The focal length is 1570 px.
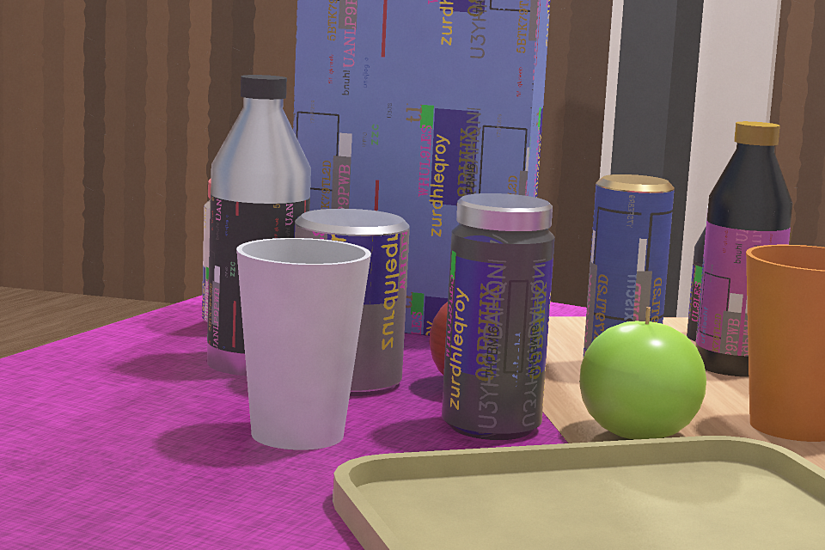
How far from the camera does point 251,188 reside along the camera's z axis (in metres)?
1.010

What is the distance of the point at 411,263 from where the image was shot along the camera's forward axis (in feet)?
3.788

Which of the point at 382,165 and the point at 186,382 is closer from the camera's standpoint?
the point at 186,382

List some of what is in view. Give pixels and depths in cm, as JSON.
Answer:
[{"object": "can", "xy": [628, 252], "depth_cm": 105.4}, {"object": "bottle", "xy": [250, 205], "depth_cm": 101.2}]

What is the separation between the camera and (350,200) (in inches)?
45.50

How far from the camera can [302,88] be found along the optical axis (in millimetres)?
1147

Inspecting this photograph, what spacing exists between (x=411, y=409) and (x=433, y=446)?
0.237 feet

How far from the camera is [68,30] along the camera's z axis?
4.489 m

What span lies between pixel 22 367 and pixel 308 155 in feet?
0.868

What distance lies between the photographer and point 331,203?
1159 mm

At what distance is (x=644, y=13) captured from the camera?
2.404 metres

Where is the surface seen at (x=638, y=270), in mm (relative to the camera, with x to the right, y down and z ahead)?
(152, -3, 1057)

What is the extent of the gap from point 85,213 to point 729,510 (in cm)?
394.4

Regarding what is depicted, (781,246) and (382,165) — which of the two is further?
(382,165)

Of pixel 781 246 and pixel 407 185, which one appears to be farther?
pixel 407 185

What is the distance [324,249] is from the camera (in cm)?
92.9

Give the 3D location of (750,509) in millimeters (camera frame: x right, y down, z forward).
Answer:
(178, 123, 824)

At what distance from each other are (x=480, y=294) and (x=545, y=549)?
19.5cm
